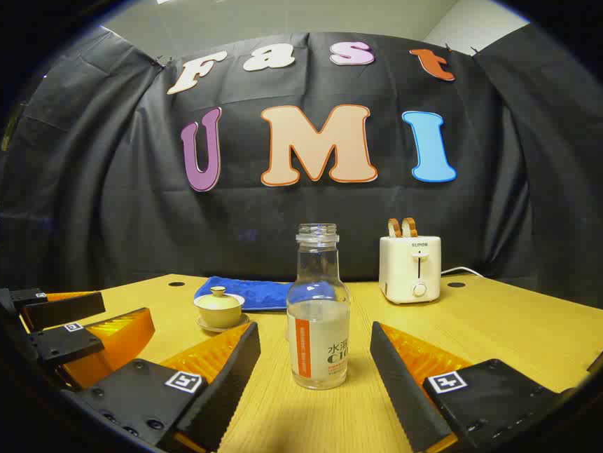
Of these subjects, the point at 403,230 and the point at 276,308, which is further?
the point at 403,230

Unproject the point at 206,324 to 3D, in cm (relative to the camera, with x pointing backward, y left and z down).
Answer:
(-32.8, 16.6, 18.8)

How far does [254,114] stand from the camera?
716mm

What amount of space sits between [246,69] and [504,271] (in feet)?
4.596

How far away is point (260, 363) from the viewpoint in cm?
24.4

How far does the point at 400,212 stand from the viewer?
2.154 ft

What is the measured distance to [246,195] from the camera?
73.6 cm

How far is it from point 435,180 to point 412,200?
114mm

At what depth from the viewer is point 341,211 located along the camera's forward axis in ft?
2.251

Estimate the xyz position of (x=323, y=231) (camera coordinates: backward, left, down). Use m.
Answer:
(-0.200, -0.019, 0.005)

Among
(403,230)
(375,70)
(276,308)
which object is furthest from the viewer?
(375,70)

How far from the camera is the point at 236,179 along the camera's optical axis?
2.422 ft

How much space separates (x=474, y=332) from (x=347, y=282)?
1.587ft

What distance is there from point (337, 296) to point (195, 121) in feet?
2.992

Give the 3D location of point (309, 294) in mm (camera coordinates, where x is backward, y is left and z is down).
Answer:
(-188, -7, 67)

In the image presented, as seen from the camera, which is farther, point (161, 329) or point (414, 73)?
point (414, 73)

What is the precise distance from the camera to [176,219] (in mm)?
760

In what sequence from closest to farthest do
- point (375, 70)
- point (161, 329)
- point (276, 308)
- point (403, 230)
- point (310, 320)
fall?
point (310, 320), point (161, 329), point (276, 308), point (403, 230), point (375, 70)

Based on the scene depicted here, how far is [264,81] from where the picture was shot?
0.723m

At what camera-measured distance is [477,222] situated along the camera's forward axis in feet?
1.943

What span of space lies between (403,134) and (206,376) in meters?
0.817

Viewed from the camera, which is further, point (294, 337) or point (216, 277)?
point (216, 277)

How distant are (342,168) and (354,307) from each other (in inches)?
18.28
